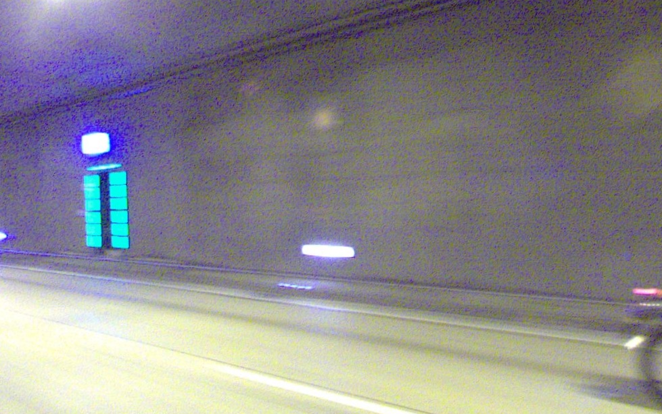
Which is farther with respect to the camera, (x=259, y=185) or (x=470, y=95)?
(x=259, y=185)

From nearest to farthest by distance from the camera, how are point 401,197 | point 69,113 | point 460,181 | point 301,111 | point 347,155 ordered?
point 460,181, point 401,197, point 347,155, point 301,111, point 69,113

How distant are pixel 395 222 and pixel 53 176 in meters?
15.9

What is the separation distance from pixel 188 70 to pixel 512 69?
9.41 metres

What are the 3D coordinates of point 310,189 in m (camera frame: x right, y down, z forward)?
(-0.39, -0.36, 13.79)

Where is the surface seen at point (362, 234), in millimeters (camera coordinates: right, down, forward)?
(632, 504, 12711)

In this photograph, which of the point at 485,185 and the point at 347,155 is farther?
the point at 347,155

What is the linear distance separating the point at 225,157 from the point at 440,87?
6564mm

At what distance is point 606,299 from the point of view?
16.4 ft

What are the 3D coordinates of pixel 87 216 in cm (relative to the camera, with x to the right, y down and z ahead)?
(-742, 29, 2211)

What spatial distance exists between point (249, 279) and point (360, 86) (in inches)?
185

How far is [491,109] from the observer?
10.4m

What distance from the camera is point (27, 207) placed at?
2597 centimetres

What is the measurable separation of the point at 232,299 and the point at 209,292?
1.21m

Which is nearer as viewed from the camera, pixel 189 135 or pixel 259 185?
pixel 259 185

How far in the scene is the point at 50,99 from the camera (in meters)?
22.7

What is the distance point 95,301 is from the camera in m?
12.6

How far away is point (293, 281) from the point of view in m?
13.6

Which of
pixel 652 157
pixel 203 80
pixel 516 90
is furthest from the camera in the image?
pixel 203 80

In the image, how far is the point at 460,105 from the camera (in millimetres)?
10855

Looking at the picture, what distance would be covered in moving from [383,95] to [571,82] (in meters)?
3.76

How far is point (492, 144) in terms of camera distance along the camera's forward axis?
1045cm

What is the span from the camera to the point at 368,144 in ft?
40.9
